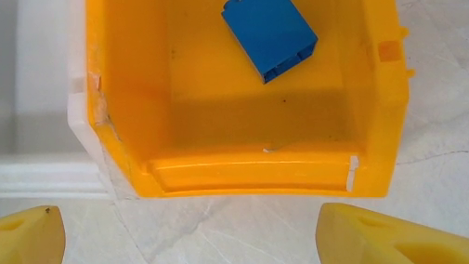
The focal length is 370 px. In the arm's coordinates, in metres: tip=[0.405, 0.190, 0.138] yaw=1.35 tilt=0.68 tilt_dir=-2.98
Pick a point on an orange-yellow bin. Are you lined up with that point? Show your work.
Orange-yellow bin: at (373, 49)
Where the gripper would land if lowered straight down: (242, 188)
Offset right in the picture ≈ 0.054 m
Offset up in the picture ≈ 0.051 m
Picture right, in the arm's axes = (cos(yaw), sin(yaw)) = (cos(1.35), sin(1.35)) = (0.219, 0.976)
Picture up, in the arm's axes = (-sin(yaw), cos(yaw)) = (-0.976, 0.219)
Move = offset right × picture right + offset up × picture up = 0.054 × (0.219, 0.976) + 0.051 × (-0.976, 0.219) = (-0.038, 0.064) m
New position = tip + move = (0.405, 0.190) + (-0.038, 0.064) = (0.367, 0.254) m
Length of the move = √((-0.038)² + 0.064²) = 0.074 m
Lined up (within 0.02 m)? 0.074 ≥ 0.02, so no
